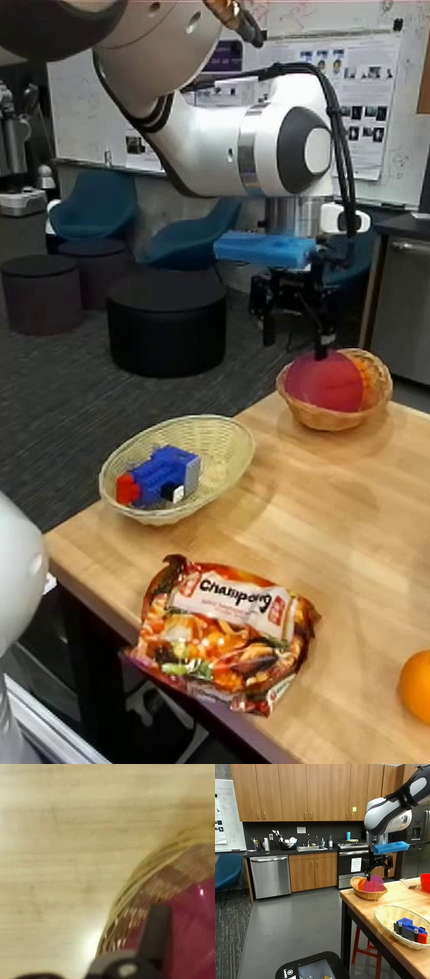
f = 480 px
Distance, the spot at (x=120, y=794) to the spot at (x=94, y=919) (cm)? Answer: 8.7 cm.
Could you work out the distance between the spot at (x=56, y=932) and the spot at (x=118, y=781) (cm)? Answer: 11.5 cm.
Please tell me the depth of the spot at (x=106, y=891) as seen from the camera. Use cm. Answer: 32.3 cm.
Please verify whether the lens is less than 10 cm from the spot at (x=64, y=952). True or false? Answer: False.
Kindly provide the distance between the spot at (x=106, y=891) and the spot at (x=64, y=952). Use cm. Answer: 5.7 cm.
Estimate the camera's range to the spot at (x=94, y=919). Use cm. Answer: 33.2 cm.
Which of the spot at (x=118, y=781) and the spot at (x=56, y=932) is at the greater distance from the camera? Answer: The spot at (x=56, y=932).
